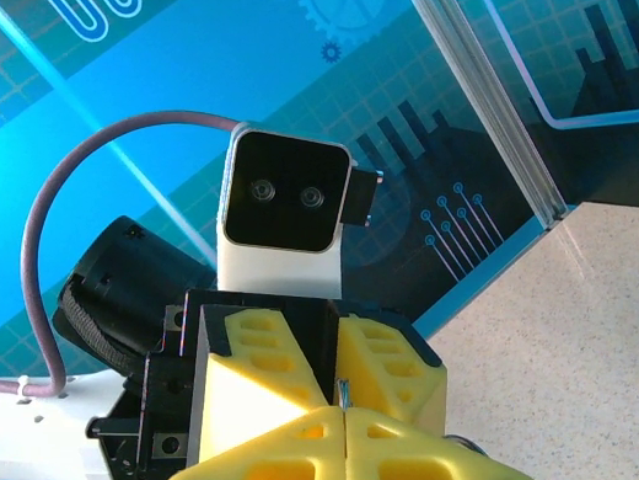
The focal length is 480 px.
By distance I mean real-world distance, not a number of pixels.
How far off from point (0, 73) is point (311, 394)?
0.688m

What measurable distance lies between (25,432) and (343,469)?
28.6cm

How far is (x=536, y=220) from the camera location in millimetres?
844

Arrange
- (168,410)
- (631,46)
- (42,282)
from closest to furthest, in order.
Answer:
(168,410) < (631,46) < (42,282)

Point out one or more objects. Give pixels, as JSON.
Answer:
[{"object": "ring", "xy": [343, 392]}]

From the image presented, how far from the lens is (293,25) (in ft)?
2.306

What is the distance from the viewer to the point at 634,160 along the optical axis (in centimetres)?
62.8

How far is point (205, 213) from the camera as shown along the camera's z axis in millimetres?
707

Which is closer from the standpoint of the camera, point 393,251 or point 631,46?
point 631,46

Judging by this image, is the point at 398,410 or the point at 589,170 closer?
the point at 398,410

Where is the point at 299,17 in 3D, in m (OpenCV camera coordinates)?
(-0.029, -0.320, 0.703)

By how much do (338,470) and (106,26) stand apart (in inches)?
27.93

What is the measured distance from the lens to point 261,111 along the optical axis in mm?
709

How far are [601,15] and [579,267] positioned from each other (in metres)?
0.317

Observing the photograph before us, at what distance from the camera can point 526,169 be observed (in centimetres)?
80.8

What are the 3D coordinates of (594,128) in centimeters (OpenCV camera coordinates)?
(38.2, -15.5, 65.4)

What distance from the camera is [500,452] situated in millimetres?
494

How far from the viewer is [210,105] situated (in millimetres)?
689
